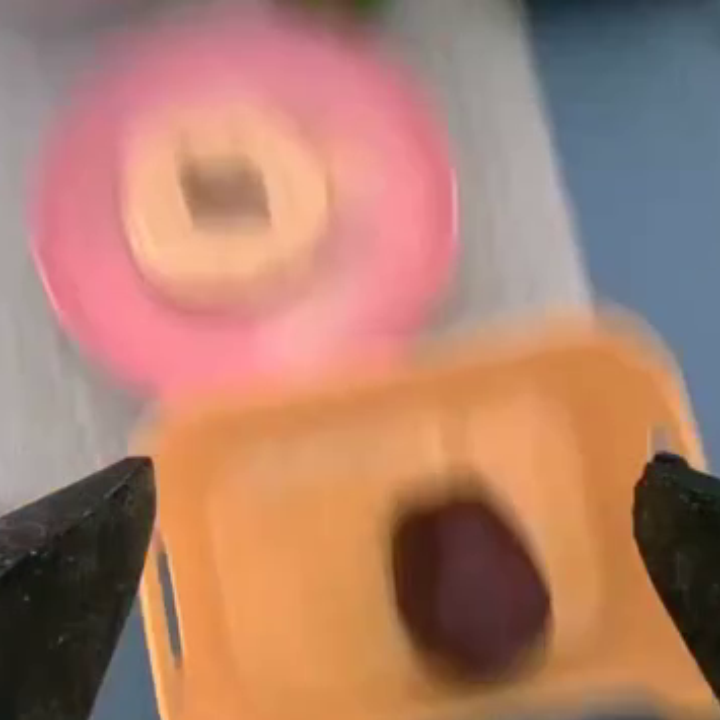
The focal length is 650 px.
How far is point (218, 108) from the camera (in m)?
0.323
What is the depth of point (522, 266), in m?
0.323
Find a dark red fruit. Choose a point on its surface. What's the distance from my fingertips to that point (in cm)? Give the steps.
Where the fingertips would meet: pixel (387, 480), depth ≈ 10.9 cm
Dark red fruit: pixel (473, 599), depth ≈ 25.5 cm
Ahead = object depth - fingertip depth = 25.5 - 10.9 = 14.6 cm
Right of the fingertips ≈ 4.8 cm
Down from the fingertips ≈ 7.2 cm
Total distance = sqrt(ahead^2 + right^2 + down^2) = sqrt(14.6^2 + 4.8^2 + 7.2^2) = 17.0 cm
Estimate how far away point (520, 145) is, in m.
0.335
